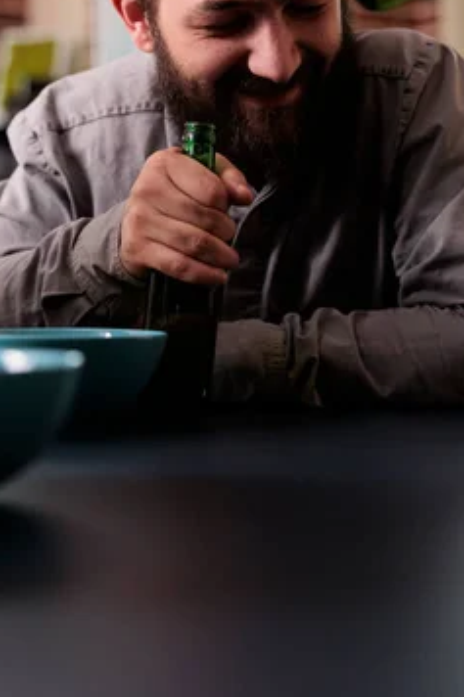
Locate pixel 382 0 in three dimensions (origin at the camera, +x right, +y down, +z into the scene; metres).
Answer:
(0.10, -0.23, 0.83)

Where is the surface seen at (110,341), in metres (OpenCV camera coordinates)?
(-0.09, 0.00, 0.89)

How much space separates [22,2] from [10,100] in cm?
81

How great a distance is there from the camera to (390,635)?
426mm

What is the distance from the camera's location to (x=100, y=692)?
0.37 meters

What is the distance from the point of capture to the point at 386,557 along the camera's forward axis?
54 centimetres

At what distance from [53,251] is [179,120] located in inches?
15.7

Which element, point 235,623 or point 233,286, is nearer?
point 235,623

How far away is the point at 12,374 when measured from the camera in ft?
1.87

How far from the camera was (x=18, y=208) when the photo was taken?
1.61 m

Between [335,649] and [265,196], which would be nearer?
[335,649]

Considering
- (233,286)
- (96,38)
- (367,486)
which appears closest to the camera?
(367,486)

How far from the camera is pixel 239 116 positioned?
153cm

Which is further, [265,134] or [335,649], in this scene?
[265,134]

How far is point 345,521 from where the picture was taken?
62cm

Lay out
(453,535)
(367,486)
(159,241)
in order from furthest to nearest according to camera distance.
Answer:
1. (159,241)
2. (367,486)
3. (453,535)

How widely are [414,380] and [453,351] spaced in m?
0.05

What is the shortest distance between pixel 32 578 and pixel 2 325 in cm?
90

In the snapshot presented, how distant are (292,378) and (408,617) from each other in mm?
786

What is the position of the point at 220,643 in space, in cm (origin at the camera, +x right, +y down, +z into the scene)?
(0, 10, 41)

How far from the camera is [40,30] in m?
5.71

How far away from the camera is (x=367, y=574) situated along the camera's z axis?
512 mm

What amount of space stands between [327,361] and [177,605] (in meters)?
0.79
